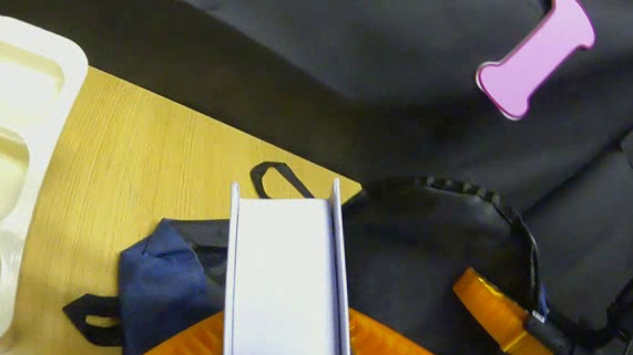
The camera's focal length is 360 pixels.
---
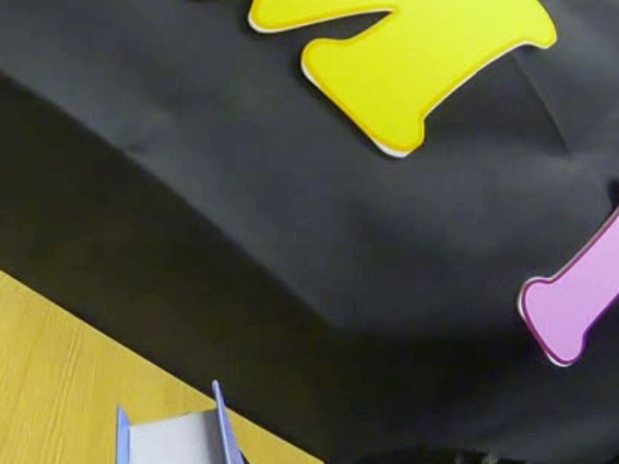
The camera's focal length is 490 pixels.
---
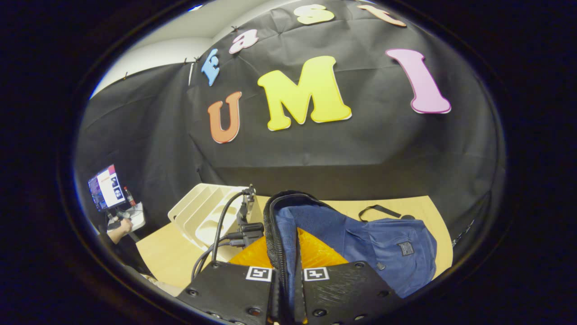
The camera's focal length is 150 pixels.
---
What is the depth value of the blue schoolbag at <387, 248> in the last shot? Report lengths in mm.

213 millimetres

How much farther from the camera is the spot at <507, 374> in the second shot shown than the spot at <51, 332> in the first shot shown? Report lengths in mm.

331 millimetres

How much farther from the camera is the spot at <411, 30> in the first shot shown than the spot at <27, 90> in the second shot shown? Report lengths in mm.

129 millimetres

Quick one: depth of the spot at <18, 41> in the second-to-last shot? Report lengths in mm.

320 millimetres

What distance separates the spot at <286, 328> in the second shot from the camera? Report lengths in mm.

488 millimetres

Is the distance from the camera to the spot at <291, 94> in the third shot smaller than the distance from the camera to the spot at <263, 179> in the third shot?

yes

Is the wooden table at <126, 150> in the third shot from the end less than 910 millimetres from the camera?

yes

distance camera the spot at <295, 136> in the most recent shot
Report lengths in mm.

550 millimetres

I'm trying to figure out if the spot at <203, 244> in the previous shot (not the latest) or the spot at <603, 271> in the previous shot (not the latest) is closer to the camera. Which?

the spot at <203, 244> in the previous shot (not the latest)

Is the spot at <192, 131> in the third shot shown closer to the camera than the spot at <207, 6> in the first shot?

no

